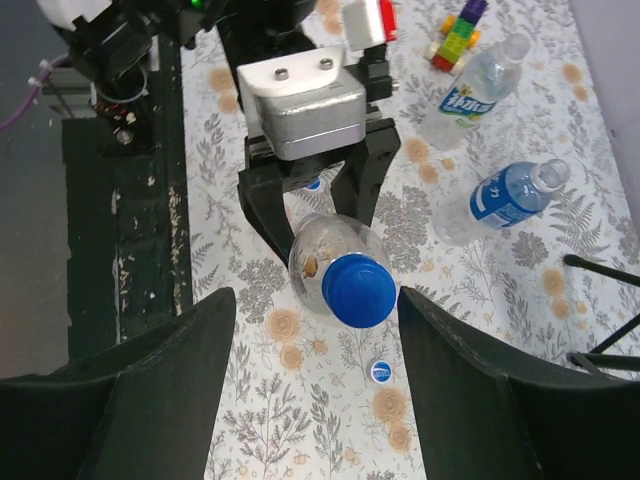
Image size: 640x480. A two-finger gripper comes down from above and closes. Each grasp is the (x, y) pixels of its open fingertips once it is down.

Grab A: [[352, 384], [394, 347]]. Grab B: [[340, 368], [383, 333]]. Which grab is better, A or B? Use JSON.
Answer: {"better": "A", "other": "misses"}

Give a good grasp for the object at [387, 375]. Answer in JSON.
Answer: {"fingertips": [[374, 389], [382, 353]]}

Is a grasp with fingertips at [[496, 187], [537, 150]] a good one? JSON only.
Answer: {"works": false, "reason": "slips"}

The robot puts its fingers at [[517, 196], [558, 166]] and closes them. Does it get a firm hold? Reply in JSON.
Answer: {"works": true}

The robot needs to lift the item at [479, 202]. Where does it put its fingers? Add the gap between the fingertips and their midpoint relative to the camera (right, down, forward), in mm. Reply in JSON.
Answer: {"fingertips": [[509, 155], [557, 216]], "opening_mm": 80, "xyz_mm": [222, -61, 405]}

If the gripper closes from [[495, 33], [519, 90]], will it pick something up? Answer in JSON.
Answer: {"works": true}

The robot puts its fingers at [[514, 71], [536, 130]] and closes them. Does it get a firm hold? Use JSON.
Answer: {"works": false, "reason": "finger_hits_object"}

